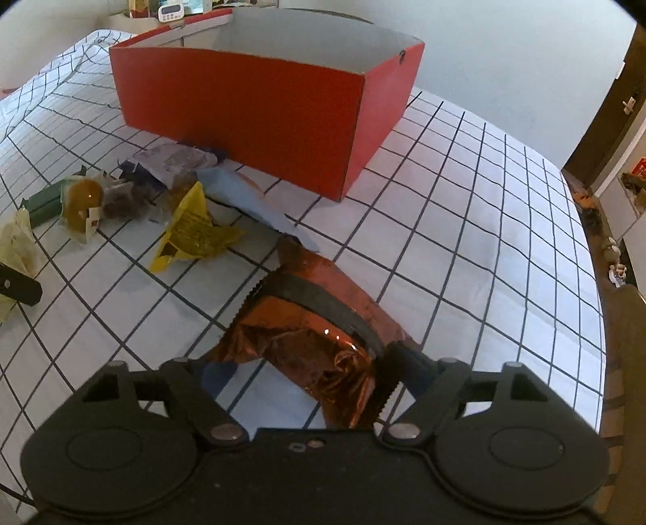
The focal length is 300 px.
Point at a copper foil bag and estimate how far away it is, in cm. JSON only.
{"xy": [306, 318], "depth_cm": 11.1}
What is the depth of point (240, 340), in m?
0.113
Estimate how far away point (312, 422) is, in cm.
14.7
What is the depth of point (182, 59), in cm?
17.0
